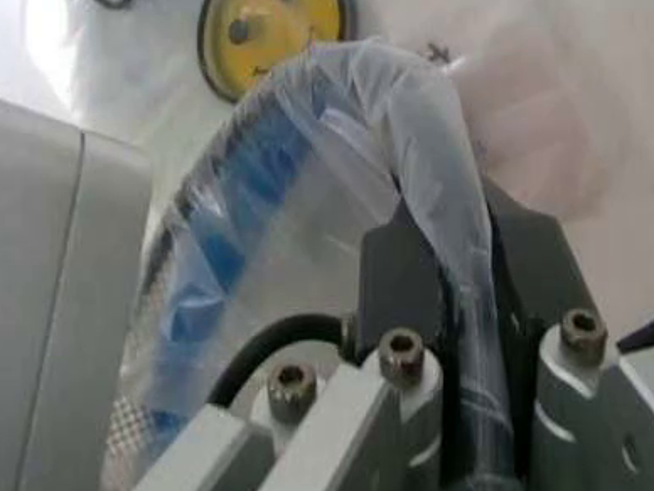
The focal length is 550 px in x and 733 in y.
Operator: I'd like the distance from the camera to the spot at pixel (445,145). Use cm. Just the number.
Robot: 11.7
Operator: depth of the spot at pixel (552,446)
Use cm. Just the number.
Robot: 8.8
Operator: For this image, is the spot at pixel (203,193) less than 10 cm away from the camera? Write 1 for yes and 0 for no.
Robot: 0
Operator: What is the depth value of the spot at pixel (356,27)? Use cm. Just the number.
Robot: 34.5
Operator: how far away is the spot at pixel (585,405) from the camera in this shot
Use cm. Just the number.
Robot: 8.2
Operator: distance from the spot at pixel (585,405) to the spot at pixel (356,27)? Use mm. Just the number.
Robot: 291
